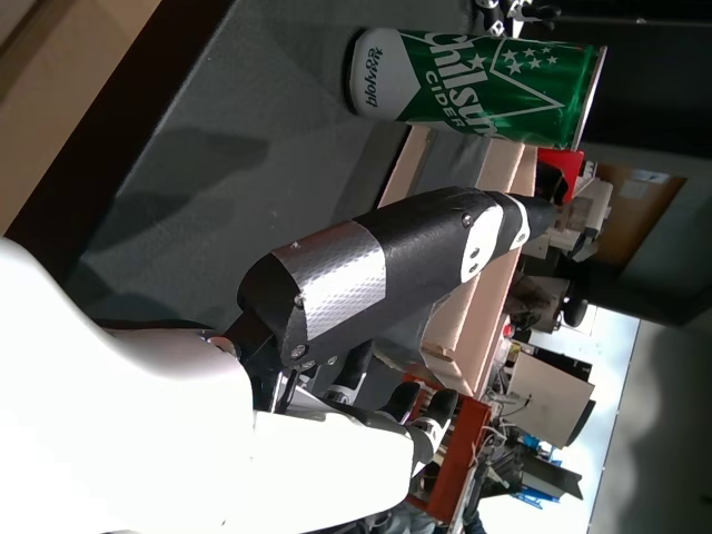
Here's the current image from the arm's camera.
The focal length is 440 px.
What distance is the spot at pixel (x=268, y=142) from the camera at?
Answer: Approximately 20.8 centimetres.
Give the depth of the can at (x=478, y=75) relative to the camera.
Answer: Approximately 22.5 centimetres.
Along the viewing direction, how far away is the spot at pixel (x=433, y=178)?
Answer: Approximately 34.8 centimetres.
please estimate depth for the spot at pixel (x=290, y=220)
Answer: Approximately 24.4 centimetres.
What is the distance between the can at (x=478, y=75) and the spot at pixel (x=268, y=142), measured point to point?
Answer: Approximately 11.4 centimetres.
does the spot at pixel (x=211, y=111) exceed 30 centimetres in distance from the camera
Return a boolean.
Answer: False
